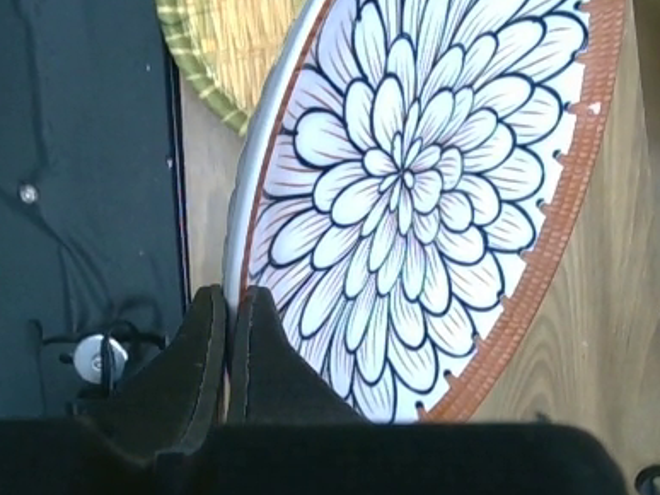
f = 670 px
Query: For this photo, is pixel <597, 425> or the white petal-patterned plate located at <432, 127> closer to the camera?
Result: white petal-patterned plate located at <432, 127>
Query: Can you tell how far pixel <650, 343> is from the camera? Use centimetres. Leave out the unit.
Result: 37.5
Query: Pixel <340, 311> vs pixel <171, 352>: how much deeper into the scene is the first? Use centimetres. Leave out the unit.
Result: 10.3
Query: is pixel <611, 186> further away than 14 centimeters from cam
Result: yep
